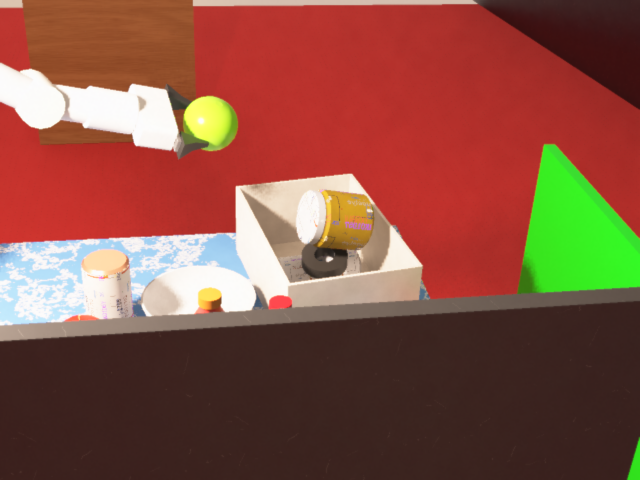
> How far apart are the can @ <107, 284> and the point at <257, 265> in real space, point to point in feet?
Around 0.8 ft.
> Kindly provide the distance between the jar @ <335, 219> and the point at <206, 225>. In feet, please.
Around 6.6 ft.
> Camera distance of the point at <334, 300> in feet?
Around 4.2 ft.
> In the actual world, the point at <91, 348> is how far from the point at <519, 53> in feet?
Around 15.5 ft.
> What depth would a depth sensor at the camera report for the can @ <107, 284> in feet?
Around 4.1 ft.
